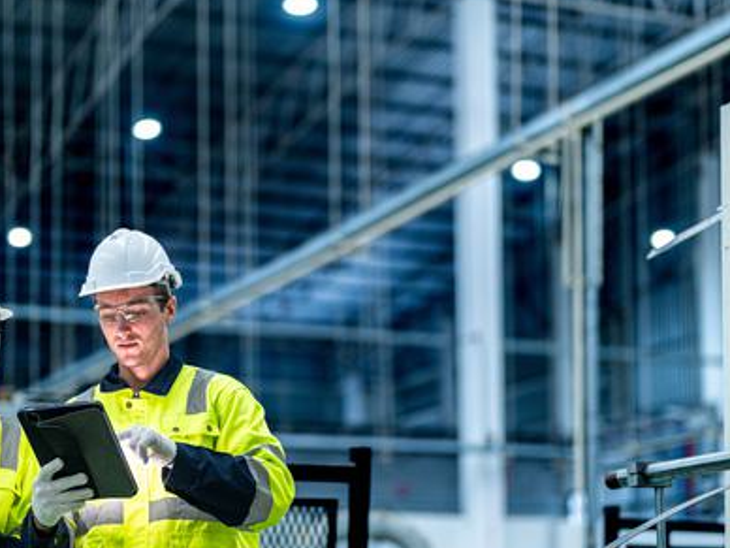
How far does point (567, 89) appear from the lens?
2924 cm

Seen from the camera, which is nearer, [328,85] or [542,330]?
[328,85]

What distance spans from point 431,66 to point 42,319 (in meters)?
7.54

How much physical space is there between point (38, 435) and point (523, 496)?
25227 mm

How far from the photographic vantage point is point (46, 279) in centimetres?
3023

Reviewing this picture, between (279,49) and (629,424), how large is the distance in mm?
8379

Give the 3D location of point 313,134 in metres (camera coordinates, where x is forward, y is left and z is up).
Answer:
(30.22, 0.83, 2.24)

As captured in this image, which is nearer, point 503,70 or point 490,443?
point 490,443

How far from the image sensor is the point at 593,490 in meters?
16.1

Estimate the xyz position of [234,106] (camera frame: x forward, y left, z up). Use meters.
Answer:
(29.04, 2.02, 2.59)

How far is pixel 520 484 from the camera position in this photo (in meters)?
29.9

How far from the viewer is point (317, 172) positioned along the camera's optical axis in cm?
3147

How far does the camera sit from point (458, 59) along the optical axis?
82.4ft

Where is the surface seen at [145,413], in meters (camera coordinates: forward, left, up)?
(5.25, 0.61, -0.39)

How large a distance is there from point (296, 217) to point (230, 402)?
91.2 ft

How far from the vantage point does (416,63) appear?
28.7m

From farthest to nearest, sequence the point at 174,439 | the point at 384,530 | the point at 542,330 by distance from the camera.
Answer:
the point at 542,330 → the point at 384,530 → the point at 174,439

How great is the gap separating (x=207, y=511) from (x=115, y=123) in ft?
75.4

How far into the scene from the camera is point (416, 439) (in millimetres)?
29337

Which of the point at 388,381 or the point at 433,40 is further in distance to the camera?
the point at 388,381

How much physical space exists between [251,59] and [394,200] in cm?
969

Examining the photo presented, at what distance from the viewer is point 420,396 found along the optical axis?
37.7 meters

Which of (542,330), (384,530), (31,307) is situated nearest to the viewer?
(384,530)
